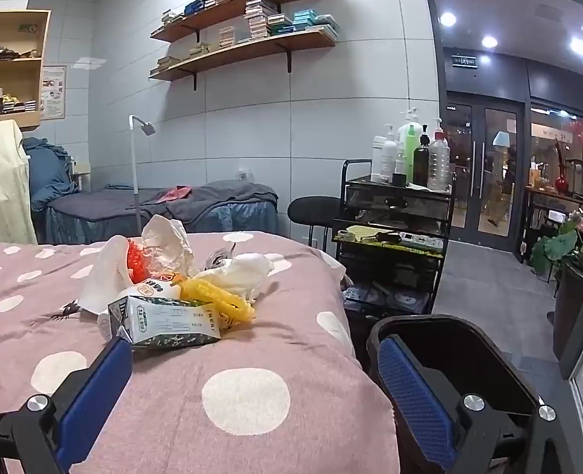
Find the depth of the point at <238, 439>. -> ~17.4 centimeters
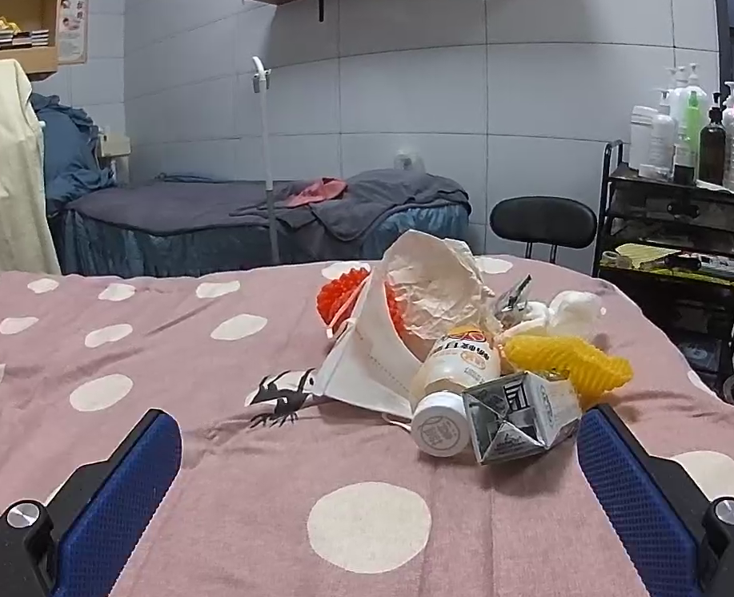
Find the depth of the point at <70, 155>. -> ~207.0 centimeters
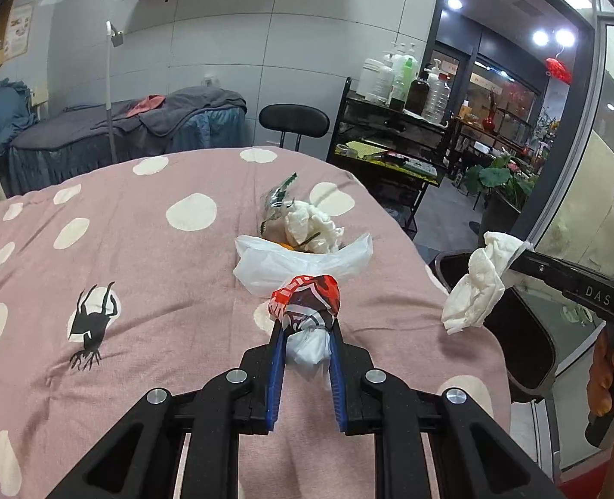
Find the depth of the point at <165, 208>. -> ~31.5 centimeters
